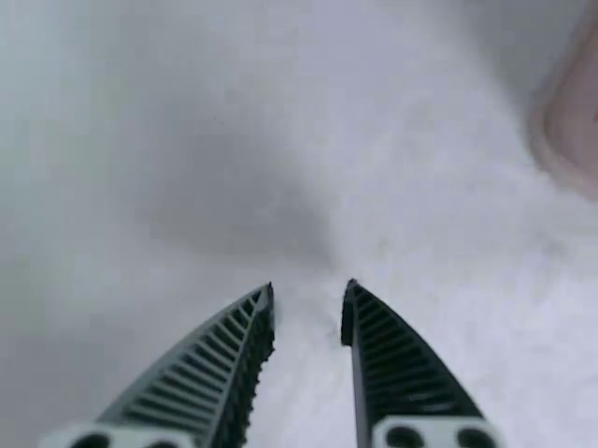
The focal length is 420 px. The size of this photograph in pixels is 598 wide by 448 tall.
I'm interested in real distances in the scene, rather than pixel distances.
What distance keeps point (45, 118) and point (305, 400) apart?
5.48 inches

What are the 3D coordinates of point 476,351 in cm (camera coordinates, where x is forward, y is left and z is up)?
(14.6, -6.1, -4.4)

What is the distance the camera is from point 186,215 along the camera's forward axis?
0.15 metres

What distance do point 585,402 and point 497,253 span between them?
0.06 metres

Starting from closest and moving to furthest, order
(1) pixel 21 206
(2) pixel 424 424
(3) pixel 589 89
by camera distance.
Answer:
(2) pixel 424 424 → (3) pixel 589 89 → (1) pixel 21 206

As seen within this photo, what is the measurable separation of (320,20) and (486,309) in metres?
0.11

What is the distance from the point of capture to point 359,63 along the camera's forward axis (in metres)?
0.14

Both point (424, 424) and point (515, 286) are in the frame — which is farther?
point (515, 286)

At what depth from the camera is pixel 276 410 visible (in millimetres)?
154

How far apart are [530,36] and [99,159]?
0.15 m

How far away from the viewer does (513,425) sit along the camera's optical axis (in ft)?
0.48

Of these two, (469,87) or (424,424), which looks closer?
(424,424)

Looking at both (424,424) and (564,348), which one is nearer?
(424,424)

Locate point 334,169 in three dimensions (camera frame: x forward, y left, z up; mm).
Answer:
(146, -12, 19)

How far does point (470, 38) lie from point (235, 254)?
107 mm

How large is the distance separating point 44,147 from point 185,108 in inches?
2.16

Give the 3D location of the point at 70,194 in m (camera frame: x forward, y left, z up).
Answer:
(0.155, 0.084, 0.011)

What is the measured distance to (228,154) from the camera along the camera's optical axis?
0.15 meters

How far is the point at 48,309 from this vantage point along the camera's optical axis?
15.9cm

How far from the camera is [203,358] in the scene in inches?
3.77

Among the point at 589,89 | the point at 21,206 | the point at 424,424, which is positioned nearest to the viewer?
the point at 424,424

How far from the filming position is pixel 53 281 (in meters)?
0.16

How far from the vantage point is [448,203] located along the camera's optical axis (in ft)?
0.47
